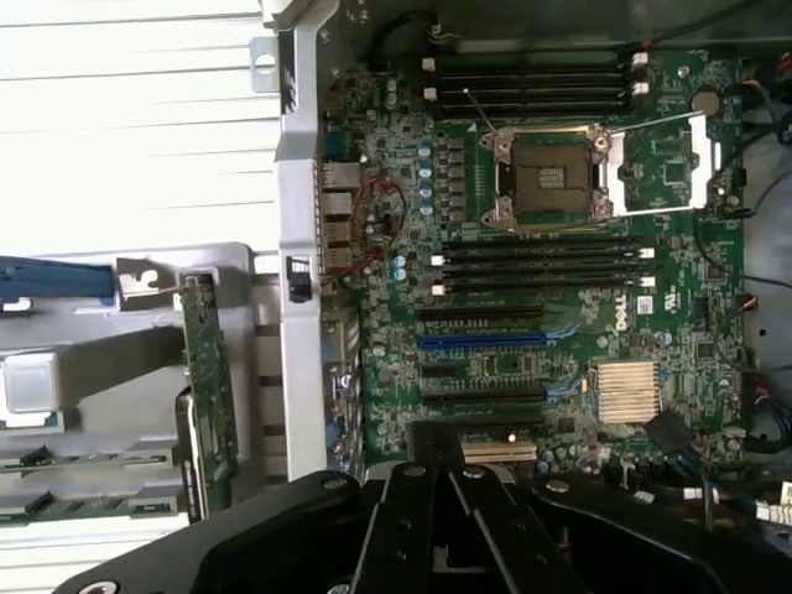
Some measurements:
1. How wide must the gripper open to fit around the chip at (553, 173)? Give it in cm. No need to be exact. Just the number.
6
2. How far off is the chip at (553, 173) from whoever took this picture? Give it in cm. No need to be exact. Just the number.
35
